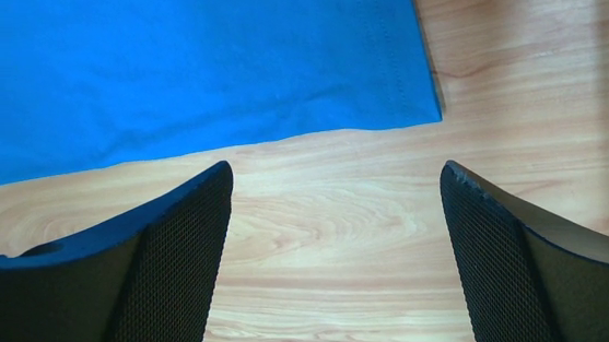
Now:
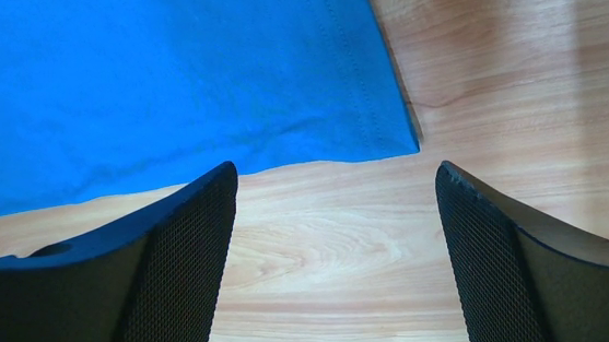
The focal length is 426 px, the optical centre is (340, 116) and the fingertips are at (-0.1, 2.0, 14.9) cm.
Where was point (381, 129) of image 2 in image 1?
[407, 97]
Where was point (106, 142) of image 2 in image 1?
[135, 107]
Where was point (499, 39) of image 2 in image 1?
[524, 11]
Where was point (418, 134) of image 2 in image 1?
[441, 104]
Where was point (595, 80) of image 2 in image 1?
out of view
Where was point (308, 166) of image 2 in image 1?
[332, 134]
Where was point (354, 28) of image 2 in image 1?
out of view
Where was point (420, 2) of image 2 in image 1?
out of view
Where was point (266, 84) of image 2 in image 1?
[297, 51]
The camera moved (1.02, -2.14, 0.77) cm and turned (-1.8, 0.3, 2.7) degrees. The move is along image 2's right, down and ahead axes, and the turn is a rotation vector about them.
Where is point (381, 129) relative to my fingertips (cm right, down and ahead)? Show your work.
Match in image 1: (407, 97)
Lens distortion: small
Corrected for the turn = (407, 97) rotated by (1.8, -0.3, -2.7) degrees = (404, 81)
Shift in y = 81 - 129 = -48 px
Pixels from centre = 81 - 116 = -35 px
Depth = (focal length × move down - pixels from centre × move ahead) / shift = (426 × (-2.14) - (-35) × 0.77) / (-48) = (-911.64 - (-26.95)) / (-48) = -884.69 / (-48) = 18.4 cm
Right of the camera = (x - centre x) × depth / focal length = (381 - 340) × 18.4 / 426 = 1.8 cm
Down from the camera = (y - centre y) × depth / focal length = (129 - 116) × 18.4 / 426 = 0.6 cm
From the fingertips = (right, down, depth) - fingertips = (1.8, 0.6, 18.4) - (-0.1, 2.0, 14.9) = (1.9, -1.4, 3.5) cm
If I closed now, would that point be between the fingertips? no
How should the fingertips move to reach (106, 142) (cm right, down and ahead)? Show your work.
Match in image 1: (135, 107)
Lens distortion: small
Corrected for the turn = (135, 107) rotated by (1.8, -0.3, -2.7) degrees = (132, 103)
Shift in y = 103 - 142 = -39 px
Pixels from centre = 103 - 116 = -13 px
Depth = (focal length × move down - pixels from centre × move ahead) / shift = (426 × (-2.14) - (-13) × 0.77) / (-39) = (-911.64 - (-10.01)) / (-39) = -901.63 / (-39) = 23.1 cm
Right of the camera ≈ -12.9 cm
Down from the camera ≈ 1.5 cm
From the fingertips = (right, down, depth) - fingertips = (-12.9, 1.5, 23.1) - (-0.1, 2.0, 14.9) = (-12.8, -0.5, 8.2) cm
If I closed now, would that point be between the fingertips? no
